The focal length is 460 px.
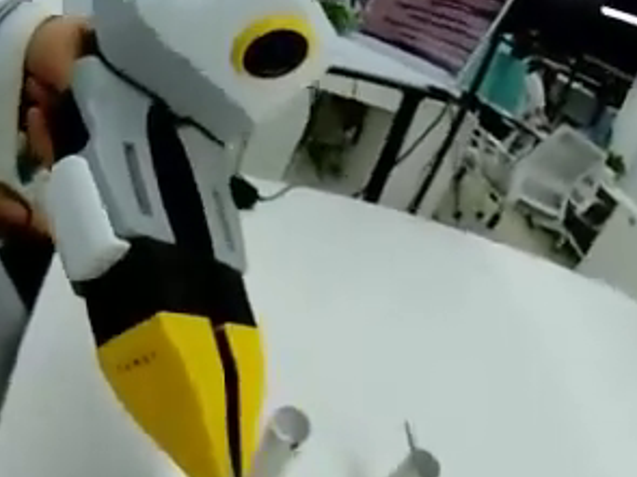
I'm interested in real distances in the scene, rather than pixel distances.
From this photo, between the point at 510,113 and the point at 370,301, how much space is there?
1.65 m

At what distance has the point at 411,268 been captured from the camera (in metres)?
0.51

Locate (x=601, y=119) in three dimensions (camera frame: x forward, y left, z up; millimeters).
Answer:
(4885, -3558, 1722)

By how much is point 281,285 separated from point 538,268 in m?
0.50

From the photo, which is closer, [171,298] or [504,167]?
[171,298]

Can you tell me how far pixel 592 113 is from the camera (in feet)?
16.19

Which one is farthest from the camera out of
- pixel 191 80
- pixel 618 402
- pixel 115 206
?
pixel 618 402

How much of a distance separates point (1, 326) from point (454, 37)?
694 millimetres

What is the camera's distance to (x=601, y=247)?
3.02 meters

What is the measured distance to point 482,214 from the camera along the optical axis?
2721 millimetres

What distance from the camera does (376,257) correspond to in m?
0.50

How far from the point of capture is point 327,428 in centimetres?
27.8

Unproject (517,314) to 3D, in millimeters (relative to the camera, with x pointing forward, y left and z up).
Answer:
(524, -246, -79)

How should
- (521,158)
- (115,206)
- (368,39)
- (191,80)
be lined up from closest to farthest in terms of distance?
(115,206) < (191,80) < (368,39) < (521,158)

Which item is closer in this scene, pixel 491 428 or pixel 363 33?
pixel 491 428

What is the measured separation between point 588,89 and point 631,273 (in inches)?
124.20

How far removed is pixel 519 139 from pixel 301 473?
2.51m

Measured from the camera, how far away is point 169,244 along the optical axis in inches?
4.68

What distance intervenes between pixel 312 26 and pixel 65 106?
81 mm

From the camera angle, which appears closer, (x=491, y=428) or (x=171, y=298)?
(x=171, y=298)

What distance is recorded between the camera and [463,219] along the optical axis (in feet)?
9.05

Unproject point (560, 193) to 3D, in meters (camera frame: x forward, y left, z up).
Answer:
(2.342, -1.359, 0.331)

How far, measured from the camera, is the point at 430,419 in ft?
1.04
